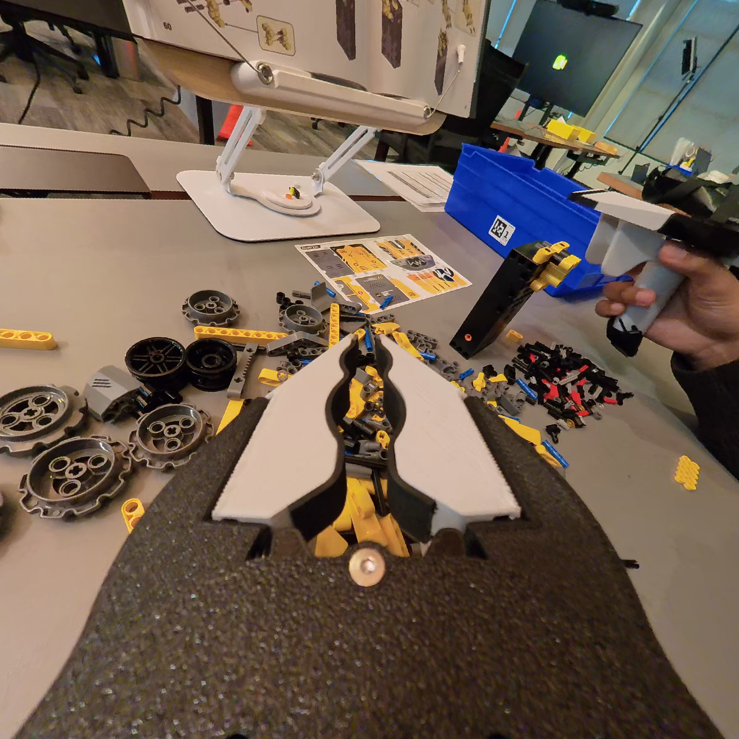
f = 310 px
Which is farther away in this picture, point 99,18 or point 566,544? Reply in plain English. Measured from the camera, the farther of point 99,18 and point 566,544 is point 99,18.
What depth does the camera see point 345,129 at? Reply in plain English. Point 345,129 is at a depth of 3676mm.
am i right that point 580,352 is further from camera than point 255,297 Yes
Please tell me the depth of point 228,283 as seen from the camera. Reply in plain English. The depth of point 228,283 is 278mm.
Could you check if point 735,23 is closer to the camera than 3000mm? No
